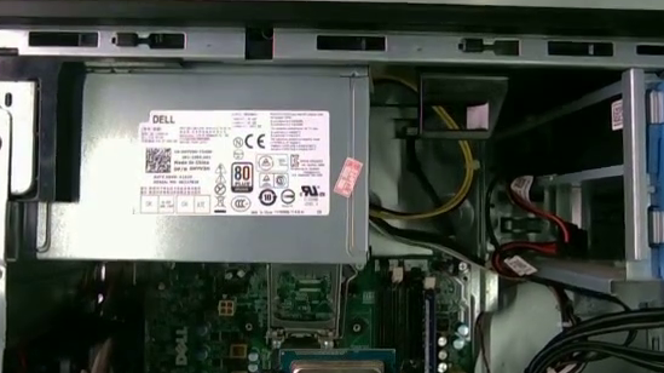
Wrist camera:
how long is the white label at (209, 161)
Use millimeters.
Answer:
75 millimetres
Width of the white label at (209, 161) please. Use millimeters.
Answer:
42 millimetres
